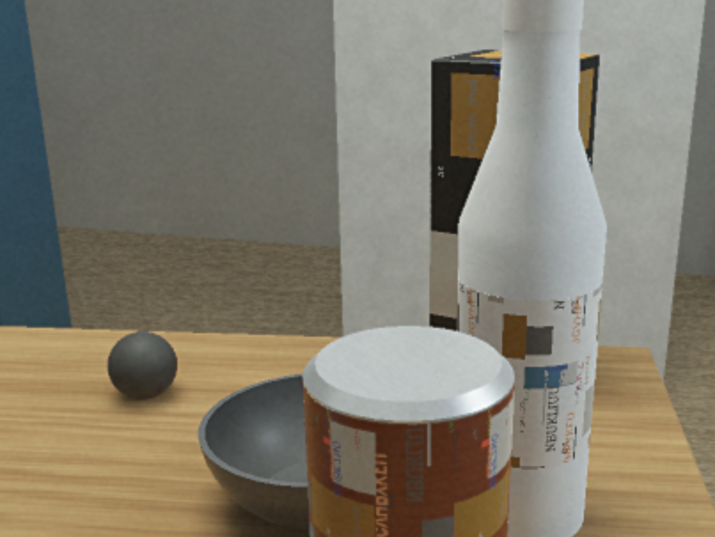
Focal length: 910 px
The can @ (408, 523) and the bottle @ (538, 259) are 127 mm apart.
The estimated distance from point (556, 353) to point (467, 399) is 112 mm.
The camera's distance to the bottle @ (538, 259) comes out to 346 mm.
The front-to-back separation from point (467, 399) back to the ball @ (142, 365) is 259 mm.
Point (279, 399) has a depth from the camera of 463 mm.
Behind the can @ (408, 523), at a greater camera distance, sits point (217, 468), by 123 mm.
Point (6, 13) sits 2168 mm from the camera.
